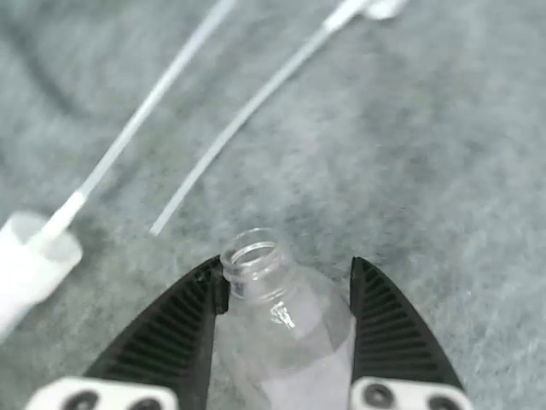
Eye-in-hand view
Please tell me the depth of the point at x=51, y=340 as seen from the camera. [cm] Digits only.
14.2
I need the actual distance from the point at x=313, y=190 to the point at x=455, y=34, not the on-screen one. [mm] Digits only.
88
